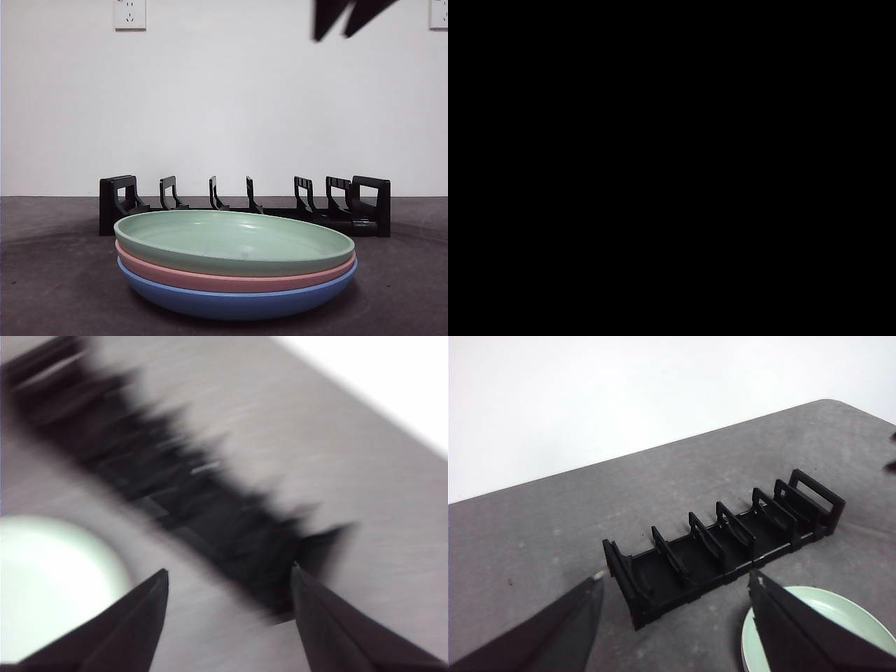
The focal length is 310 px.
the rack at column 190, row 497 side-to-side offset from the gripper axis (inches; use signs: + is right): -1.9
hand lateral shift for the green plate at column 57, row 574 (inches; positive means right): -7.0
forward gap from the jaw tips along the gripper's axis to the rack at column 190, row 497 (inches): 10.2
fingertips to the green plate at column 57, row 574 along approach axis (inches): 6.8
